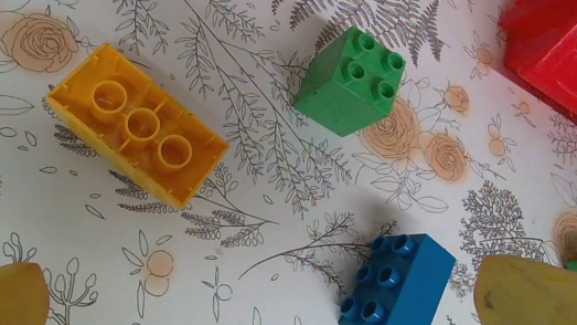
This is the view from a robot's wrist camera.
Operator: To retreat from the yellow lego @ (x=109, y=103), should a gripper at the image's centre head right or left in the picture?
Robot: right
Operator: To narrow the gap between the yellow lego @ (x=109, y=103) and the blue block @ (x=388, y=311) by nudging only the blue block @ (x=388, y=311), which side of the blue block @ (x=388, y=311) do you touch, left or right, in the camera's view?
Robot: right
